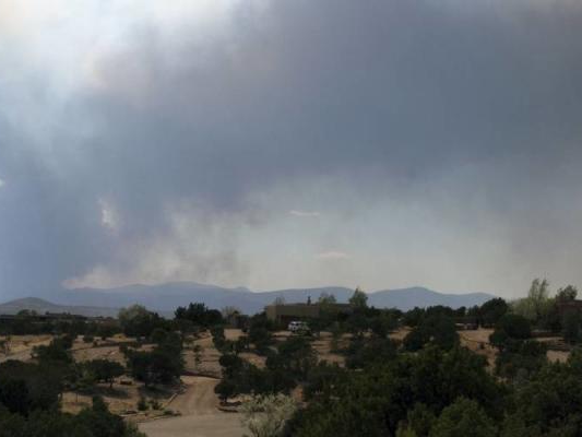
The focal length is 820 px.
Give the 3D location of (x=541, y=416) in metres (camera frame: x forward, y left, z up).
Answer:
(23.30, -6.81, -5.43)

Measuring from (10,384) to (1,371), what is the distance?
5570 mm

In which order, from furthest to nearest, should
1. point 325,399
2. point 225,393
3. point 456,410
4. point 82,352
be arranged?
point 82,352
point 225,393
point 325,399
point 456,410

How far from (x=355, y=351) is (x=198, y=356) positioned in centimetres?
1428

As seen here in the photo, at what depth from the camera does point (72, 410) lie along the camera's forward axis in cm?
5193

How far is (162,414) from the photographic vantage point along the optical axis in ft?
174

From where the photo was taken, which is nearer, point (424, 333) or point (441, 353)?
point (441, 353)

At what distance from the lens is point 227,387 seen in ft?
194

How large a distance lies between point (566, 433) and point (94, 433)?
20260mm

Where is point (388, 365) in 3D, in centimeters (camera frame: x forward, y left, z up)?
(2765, -318, -485)

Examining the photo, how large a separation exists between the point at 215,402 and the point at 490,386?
114 feet

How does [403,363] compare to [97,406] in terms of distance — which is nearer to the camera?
[403,363]

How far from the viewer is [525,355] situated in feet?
223

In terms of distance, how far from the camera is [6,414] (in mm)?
34974

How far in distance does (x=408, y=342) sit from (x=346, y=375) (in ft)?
122

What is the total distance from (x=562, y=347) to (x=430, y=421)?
58268mm

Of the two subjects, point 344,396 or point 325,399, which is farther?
point 325,399

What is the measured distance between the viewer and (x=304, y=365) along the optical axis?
6531cm

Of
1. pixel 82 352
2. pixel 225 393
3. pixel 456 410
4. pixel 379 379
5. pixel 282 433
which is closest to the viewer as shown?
pixel 456 410

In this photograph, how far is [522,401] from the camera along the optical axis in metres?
25.0

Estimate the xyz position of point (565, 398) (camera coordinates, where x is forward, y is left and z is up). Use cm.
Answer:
(2330, -744, -491)

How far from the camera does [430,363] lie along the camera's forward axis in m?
26.2

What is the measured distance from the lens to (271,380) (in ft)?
191
